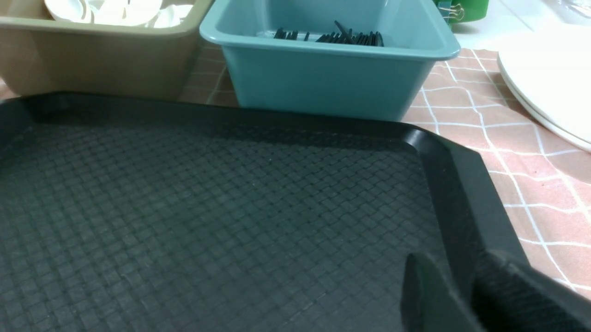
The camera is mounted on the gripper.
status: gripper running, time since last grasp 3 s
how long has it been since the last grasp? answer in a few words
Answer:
3 seconds
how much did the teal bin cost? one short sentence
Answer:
i can't tell its price from the photo.
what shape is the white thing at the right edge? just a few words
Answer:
round and flat
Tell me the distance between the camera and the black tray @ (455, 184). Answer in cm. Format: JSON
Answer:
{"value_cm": 33.9}
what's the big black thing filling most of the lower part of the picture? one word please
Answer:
tray
